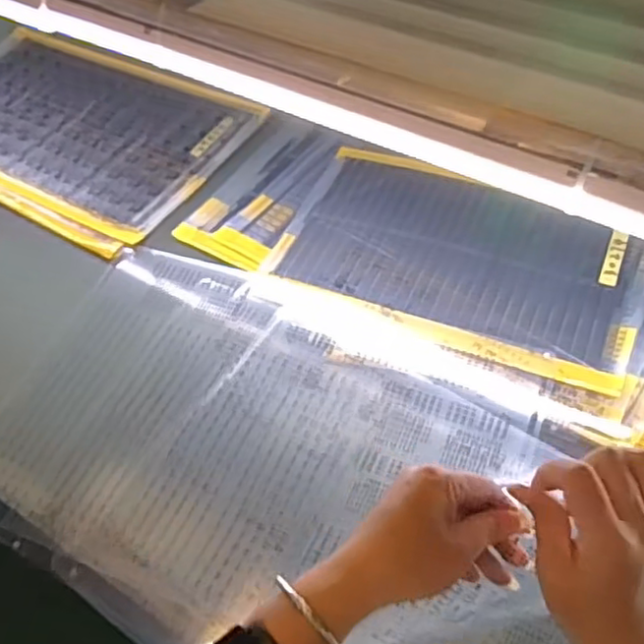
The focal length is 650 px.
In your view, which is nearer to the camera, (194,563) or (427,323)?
(194,563)

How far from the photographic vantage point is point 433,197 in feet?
3.327

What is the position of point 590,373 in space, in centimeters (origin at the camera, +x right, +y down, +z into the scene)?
(32.3, 6.3, 78.4)

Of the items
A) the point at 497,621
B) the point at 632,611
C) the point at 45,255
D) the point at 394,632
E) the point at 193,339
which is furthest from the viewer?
the point at 45,255

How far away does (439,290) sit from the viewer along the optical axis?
888mm

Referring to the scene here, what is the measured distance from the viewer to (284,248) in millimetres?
967

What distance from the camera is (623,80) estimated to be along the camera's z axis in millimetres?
689

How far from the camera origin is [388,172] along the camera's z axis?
1056mm

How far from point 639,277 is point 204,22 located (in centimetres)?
63.8

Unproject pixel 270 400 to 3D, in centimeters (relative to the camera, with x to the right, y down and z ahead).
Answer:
(-6.4, 10.0, 81.7)

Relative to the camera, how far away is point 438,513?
394mm

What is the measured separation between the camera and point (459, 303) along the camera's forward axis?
0.873 m

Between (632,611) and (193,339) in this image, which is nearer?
(632,611)

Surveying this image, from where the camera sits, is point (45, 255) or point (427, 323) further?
point (45, 255)

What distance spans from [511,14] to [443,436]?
0.465 m

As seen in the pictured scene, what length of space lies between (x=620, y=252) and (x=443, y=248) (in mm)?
239

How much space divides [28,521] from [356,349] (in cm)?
43.9

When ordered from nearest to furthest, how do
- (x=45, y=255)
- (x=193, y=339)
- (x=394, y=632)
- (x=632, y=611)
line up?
(x=632, y=611), (x=394, y=632), (x=193, y=339), (x=45, y=255)

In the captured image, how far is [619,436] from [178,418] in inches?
20.47

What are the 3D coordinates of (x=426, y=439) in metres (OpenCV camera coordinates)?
(0.124, 0.140, 0.769)

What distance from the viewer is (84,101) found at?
1.220 meters

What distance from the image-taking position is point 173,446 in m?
0.779

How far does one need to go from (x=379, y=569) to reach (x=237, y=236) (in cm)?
69.2
